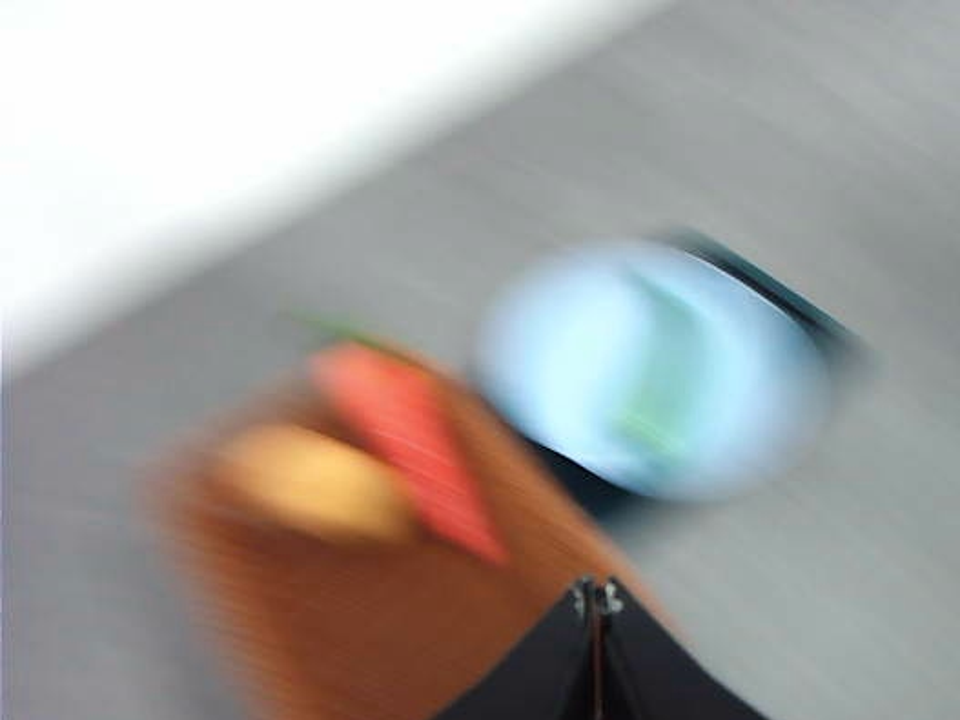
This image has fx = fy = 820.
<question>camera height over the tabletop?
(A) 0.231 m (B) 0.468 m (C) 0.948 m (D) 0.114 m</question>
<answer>B</answer>
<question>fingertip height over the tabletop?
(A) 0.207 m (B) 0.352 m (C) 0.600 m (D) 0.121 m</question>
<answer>B</answer>
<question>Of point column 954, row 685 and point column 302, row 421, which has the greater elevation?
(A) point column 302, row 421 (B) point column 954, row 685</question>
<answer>A</answer>
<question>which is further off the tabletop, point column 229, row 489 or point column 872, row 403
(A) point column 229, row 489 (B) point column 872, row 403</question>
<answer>A</answer>
